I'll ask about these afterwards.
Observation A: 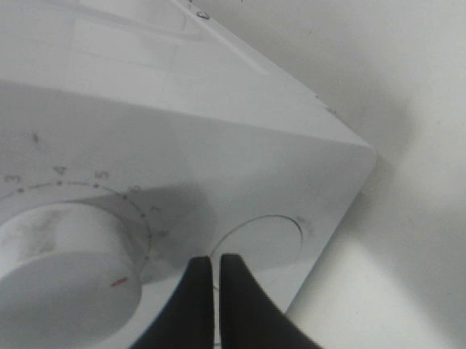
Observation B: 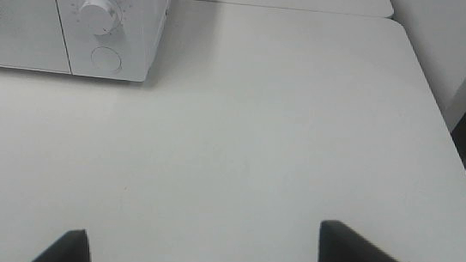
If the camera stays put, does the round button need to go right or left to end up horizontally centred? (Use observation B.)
right
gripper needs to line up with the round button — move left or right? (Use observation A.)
left
